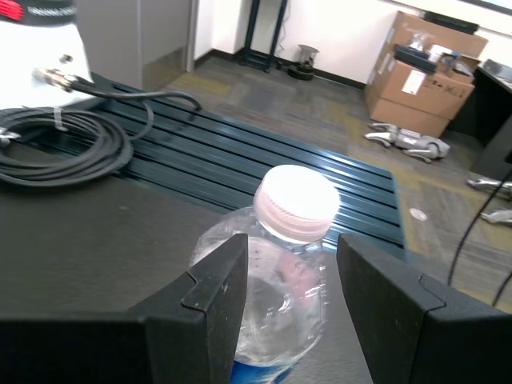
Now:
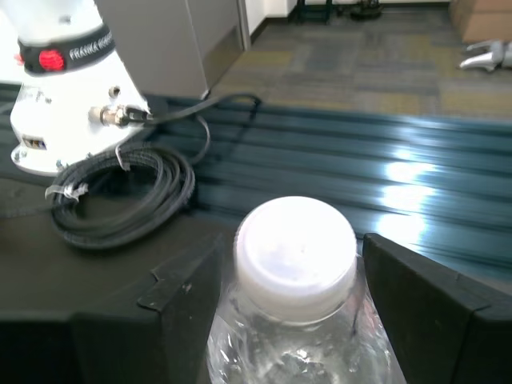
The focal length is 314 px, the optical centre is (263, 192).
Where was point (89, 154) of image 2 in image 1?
[24, 107]
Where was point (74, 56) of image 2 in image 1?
[35, 12]
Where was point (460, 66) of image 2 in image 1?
[366, 136]
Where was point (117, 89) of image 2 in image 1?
[69, 57]
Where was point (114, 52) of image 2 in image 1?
[73, 25]
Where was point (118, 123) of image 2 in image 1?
[64, 85]
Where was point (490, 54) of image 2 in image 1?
[388, 134]
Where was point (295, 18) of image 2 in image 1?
[239, 58]
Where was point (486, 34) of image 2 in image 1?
[387, 118]
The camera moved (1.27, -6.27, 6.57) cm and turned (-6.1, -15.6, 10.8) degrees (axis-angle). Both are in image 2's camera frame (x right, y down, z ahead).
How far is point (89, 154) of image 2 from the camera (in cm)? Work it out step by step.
Match in image 1: (24, 107)
Lens distortion: small
Corrected for the turn = (24, 107) rotated by (6.1, 15.6, -10.8) degrees = (122, 120)
Shift in y = 120 - 154 = -34 px
Pixels from centre = 120 - 192 = -72 px
Depth = (focal length * move down - pixels from centre * move ahead) / shift = (314 * (-6.27) - (-72) * 6.57) / (-34) = (-1968.78 - (-473.04)) / (-34) = -1495.74 / (-34) = 44.0 cm
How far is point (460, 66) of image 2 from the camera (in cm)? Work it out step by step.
Match in image 1: (366, 136)
Lens distortion: small
Corrected for the turn = (366, 136) rotated by (6.1, 15.6, -10.8) degrees = (459, 60)
Shift in y = 60 - 66 = -6 px, too small to triangulate
Estimated depth: about 226.8 cm
